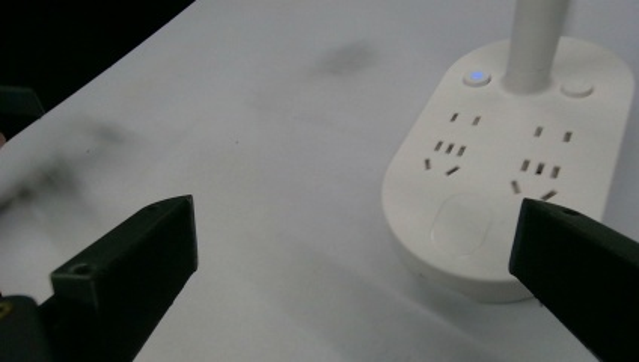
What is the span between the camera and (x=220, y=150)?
298 millimetres

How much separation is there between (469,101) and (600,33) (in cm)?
13.1

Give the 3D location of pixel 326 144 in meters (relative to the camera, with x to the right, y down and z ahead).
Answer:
(0.006, -0.029, 0.257)

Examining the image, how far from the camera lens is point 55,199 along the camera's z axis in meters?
0.341

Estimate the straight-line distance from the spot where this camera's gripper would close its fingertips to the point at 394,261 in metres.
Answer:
0.088

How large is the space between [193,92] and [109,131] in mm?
116

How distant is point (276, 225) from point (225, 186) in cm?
6.8

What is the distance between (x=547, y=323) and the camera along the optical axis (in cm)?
14.3

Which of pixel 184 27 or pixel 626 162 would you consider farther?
pixel 184 27

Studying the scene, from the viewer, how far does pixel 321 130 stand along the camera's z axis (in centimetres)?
26.9

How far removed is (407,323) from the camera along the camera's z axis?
162 millimetres

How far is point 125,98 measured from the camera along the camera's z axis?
43.4 cm

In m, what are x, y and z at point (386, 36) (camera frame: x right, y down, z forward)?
(0.066, -0.141, 0.319)

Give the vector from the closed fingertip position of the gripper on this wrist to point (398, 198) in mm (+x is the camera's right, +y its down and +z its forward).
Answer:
(33, 3, 59)

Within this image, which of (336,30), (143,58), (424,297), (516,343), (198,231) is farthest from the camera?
(143,58)

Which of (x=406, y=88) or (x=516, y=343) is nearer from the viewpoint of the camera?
(x=516, y=343)

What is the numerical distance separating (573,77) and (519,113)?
38mm

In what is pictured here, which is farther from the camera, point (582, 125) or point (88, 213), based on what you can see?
point (88, 213)

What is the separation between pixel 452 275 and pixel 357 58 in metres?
0.236

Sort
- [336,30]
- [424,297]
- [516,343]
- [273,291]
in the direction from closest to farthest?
[516,343]
[424,297]
[273,291]
[336,30]

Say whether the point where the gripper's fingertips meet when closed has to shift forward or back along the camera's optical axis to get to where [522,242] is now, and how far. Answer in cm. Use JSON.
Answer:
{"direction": "back", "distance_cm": 2.3}

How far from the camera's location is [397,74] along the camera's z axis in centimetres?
28.0

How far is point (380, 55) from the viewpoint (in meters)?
0.305

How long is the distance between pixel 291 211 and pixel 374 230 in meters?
0.061

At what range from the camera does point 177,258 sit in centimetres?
8.2

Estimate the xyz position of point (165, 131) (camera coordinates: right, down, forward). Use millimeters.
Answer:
(-165, -52, 350)

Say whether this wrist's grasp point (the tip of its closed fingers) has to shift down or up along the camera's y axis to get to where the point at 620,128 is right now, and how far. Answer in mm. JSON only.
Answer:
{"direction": "up", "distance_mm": 31}
